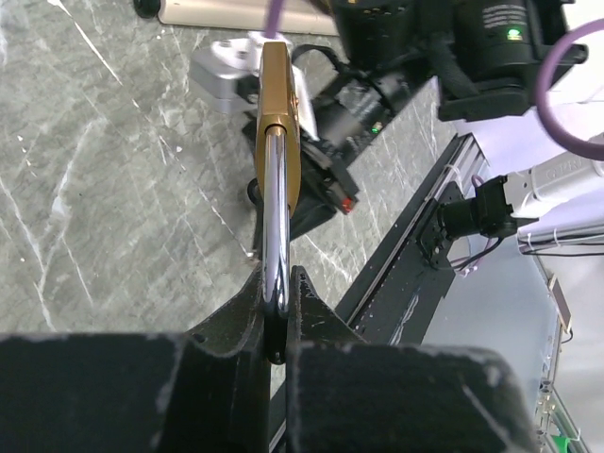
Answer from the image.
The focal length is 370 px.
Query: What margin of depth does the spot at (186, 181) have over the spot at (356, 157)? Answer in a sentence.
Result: It's 9 cm farther away.
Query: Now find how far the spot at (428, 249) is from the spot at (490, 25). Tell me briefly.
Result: Around 41 cm, point to point.
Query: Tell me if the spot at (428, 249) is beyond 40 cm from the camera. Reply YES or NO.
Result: YES
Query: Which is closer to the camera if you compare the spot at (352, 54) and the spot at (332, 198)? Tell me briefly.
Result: The spot at (352, 54), by the look of it.
